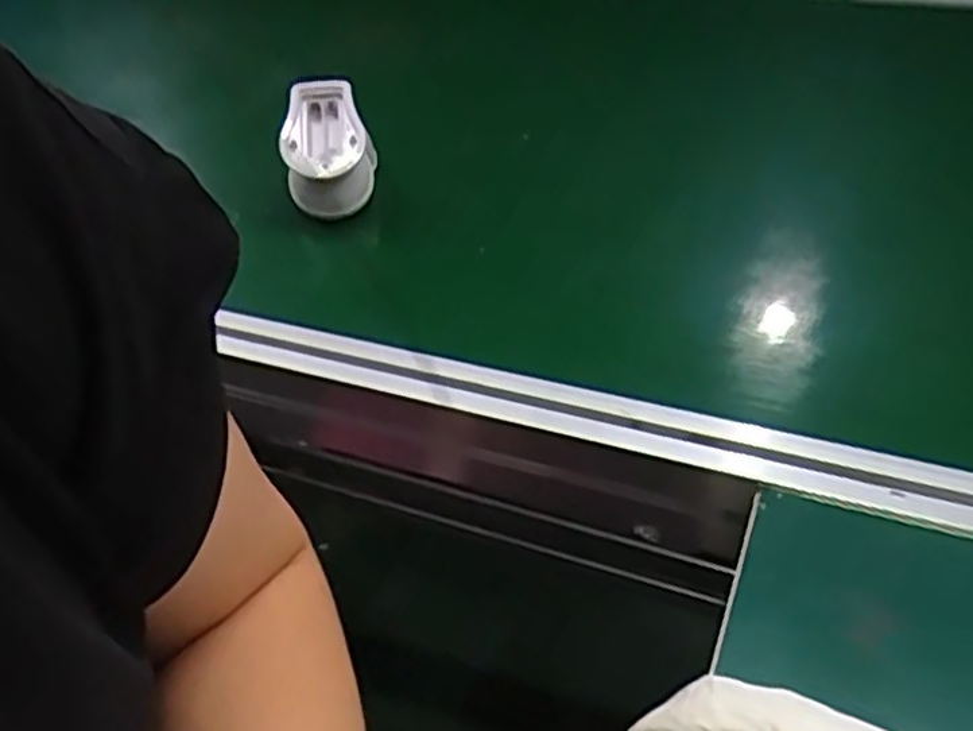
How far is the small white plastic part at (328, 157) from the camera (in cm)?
65.4
